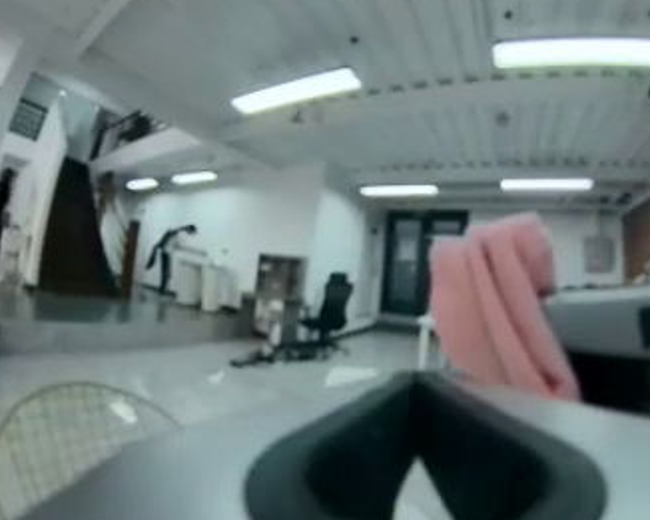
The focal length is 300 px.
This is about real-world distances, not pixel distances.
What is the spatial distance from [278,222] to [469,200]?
3.396 metres

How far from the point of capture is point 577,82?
1.568 meters

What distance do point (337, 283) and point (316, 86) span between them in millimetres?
2637

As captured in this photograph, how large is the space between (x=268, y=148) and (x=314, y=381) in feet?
10.613

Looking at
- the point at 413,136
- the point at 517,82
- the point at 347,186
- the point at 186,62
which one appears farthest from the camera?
the point at 347,186

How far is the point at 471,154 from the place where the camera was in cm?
345.2

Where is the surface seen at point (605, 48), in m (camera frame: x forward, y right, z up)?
(0.947, 1.512, 1.204)

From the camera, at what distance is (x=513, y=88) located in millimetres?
1869

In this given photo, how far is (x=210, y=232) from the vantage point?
534.1 centimetres

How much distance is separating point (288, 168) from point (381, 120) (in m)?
1.968

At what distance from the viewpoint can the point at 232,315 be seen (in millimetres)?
4329

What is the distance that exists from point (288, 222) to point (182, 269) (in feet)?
6.560

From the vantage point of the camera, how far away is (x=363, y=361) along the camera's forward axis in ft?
11.950

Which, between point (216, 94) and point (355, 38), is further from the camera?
point (216, 94)

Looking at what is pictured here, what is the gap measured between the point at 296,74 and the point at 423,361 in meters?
2.900

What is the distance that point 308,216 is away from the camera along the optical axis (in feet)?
14.197

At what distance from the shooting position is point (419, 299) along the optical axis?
216.17 inches

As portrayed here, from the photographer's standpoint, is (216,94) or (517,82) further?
(216,94)

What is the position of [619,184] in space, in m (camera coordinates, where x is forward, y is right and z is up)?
(3.004, 4.349, 1.073)

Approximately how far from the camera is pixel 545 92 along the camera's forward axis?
5.658 feet

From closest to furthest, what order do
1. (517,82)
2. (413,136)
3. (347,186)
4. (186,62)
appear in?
(517,82), (186,62), (413,136), (347,186)

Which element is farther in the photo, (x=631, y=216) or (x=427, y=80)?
(x=631, y=216)

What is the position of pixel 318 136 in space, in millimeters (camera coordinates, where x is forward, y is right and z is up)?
(3745, -139, 1591)
